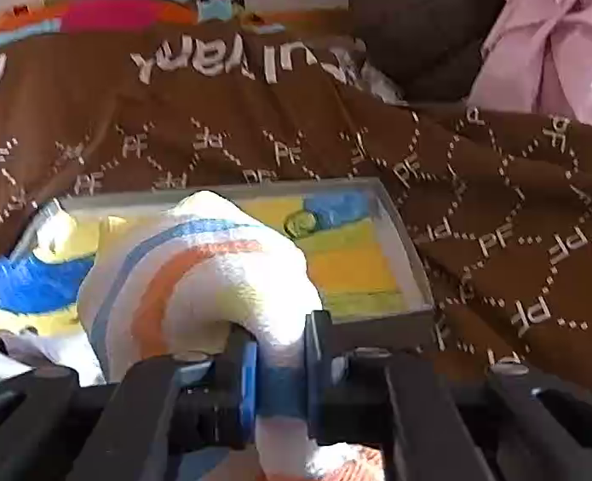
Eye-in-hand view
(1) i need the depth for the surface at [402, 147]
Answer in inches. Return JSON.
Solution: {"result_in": 26.3}
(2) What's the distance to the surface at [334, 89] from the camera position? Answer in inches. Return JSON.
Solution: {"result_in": 29.6}
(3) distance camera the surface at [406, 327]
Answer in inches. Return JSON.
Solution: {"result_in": 17.8}
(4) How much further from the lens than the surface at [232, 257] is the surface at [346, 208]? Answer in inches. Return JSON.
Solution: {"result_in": 20.6}
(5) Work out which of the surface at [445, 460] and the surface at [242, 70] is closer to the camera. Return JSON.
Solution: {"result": "surface at [445, 460]"}
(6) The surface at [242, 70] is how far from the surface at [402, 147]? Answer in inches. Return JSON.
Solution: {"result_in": 9.6}
